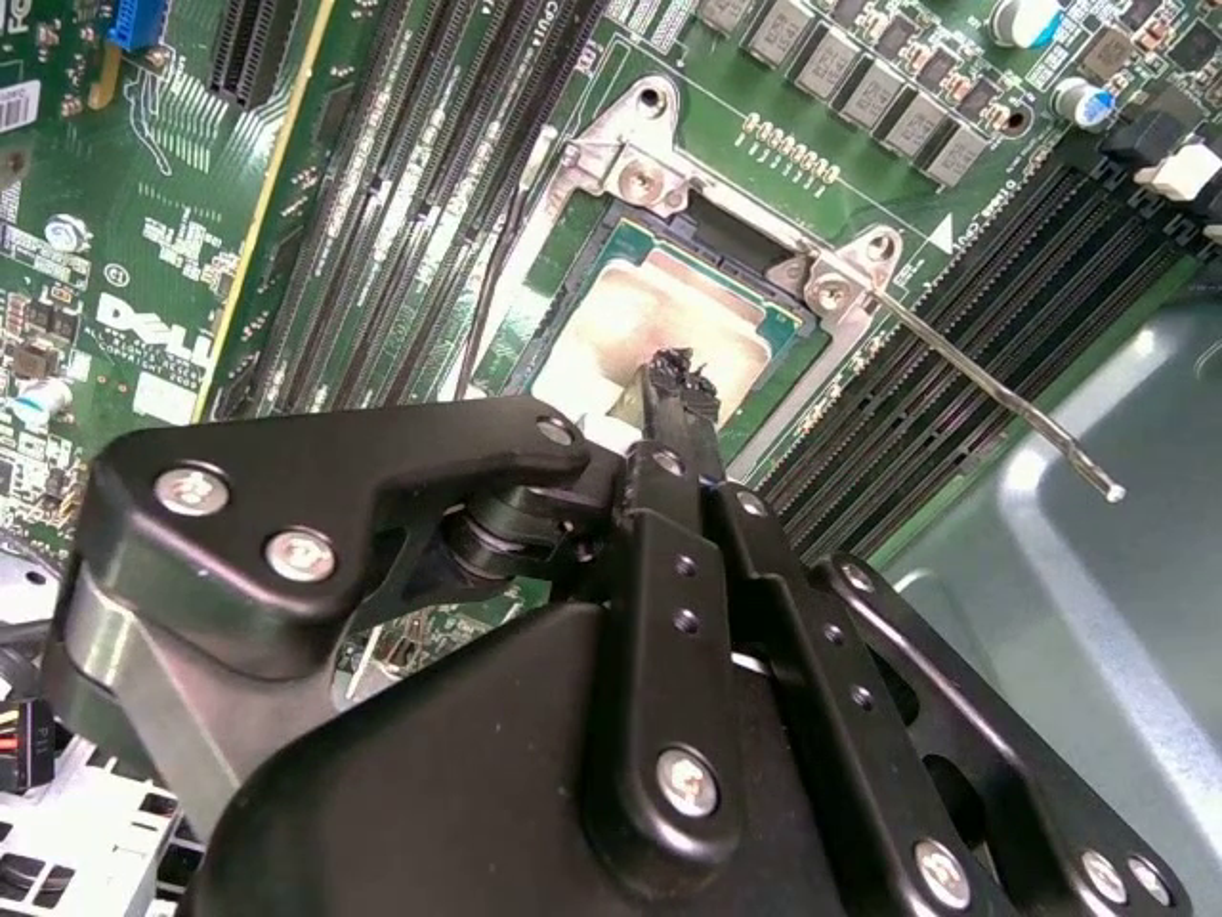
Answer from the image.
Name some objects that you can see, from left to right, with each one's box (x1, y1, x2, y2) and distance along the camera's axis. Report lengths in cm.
- green motherboard: [0, 0, 1222, 564], 15.4 cm
- cylindrical capacitor: [10, 378, 73, 430], 17.3 cm
- black expansion slot: [208, 0, 300, 109], 12.8 cm
- black memory slot: [254, 0, 447, 403], 13.6 cm
- black memory slot: [283, 0, 479, 411], 13.9 cm
- black memory slot: [332, 0, 544, 407], 14.1 cm
- black memory slot: [384, 0, 609, 403], 13.4 cm
- black expansion slot: [762, 141, 1216, 562], 15.3 cm
- cylindrical capacitor: [1052, 76, 1115, 132], 13.4 cm
- white plastic connector: [1134, 141, 1222, 203], 13.0 cm

